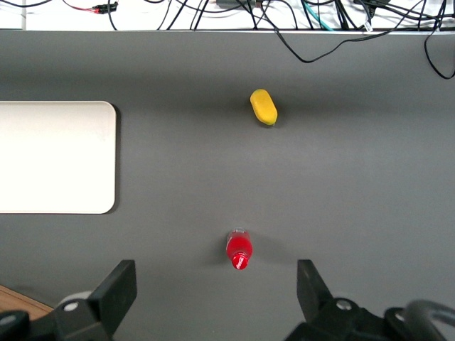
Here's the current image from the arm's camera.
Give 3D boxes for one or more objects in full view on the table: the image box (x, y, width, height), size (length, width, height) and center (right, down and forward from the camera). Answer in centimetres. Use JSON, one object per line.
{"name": "red bottle", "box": [226, 229, 27, 41], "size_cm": [4.7, 3.2, 19.6], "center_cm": [2.2, 15.0, 54.8]}

